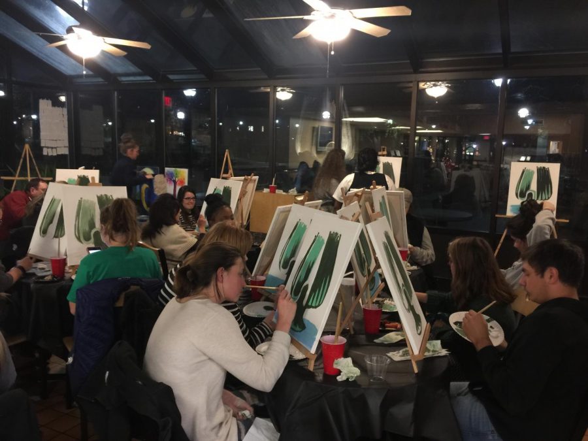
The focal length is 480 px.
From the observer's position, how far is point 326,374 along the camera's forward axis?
1.82 meters

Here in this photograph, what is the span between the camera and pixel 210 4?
5.61m

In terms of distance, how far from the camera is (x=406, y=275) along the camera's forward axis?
2.19m

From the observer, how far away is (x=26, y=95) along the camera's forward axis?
305 inches

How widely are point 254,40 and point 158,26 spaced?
4.11 feet

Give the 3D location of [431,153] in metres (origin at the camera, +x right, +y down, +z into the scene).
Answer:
(1.69, -0.82, 5.90)

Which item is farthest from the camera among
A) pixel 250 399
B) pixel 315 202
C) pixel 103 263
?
pixel 315 202

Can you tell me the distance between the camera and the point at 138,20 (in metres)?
6.37

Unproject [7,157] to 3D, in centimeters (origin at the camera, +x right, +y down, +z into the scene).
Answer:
(-450, -99, 753)

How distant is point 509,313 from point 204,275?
143 cm

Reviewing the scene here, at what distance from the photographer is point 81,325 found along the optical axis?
2.22 m

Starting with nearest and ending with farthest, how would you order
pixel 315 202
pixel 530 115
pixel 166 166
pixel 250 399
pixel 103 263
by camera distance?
pixel 250 399 < pixel 103 263 < pixel 315 202 < pixel 530 115 < pixel 166 166

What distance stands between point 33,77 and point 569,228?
8076 millimetres

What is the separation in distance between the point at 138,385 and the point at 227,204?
11.3 feet

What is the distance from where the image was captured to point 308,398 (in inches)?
67.9

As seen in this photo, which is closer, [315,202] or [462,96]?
[315,202]

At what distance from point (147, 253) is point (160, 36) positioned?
475 cm

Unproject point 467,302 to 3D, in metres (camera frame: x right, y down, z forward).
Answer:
(0.83, 0.39, 2.30)

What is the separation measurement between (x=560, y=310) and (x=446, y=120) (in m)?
4.43

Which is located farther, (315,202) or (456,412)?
(315,202)

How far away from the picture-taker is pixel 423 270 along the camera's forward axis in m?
3.85

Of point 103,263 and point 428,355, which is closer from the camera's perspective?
point 428,355

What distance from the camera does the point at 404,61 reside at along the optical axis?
5887mm
